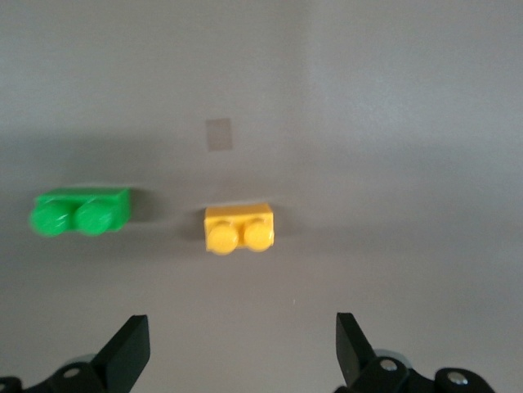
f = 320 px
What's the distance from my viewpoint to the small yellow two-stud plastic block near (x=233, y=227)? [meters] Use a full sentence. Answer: The estimated depth of the small yellow two-stud plastic block near (x=233, y=227) from the camera is 0.288 meters.
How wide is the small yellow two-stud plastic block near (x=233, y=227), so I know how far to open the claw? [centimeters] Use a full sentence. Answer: To grasp the small yellow two-stud plastic block near (x=233, y=227), the gripper must open about 6.2 centimeters.
